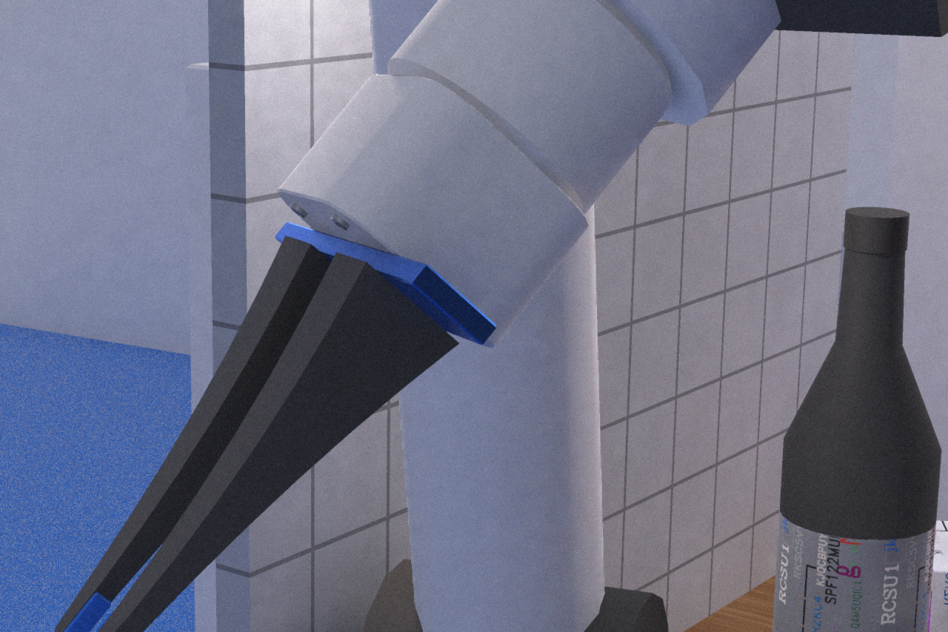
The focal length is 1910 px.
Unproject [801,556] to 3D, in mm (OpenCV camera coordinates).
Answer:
(158, 117, 921)

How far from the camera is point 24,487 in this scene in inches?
166.06

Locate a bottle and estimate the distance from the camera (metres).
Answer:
(860, 460), 0.896 metres

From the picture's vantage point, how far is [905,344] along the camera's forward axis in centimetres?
287.3

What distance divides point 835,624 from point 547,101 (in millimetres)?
516

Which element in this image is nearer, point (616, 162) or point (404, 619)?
point (616, 162)

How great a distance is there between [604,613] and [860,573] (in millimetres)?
153

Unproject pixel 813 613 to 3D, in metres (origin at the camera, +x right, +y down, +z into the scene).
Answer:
(0.164, 0.144, 0.921)

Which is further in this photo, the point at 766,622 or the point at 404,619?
the point at 766,622

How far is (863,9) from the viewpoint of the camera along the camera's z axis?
485 millimetres

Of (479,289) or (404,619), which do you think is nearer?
(479,289)

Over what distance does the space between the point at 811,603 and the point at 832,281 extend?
0.40m

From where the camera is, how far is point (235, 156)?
0.79 metres

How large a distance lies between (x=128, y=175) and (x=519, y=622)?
4.71 metres

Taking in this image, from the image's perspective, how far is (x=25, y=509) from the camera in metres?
4.07

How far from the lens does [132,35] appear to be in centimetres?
527.1

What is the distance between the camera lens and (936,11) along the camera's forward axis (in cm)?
47.9

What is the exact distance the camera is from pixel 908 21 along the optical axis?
0.49m
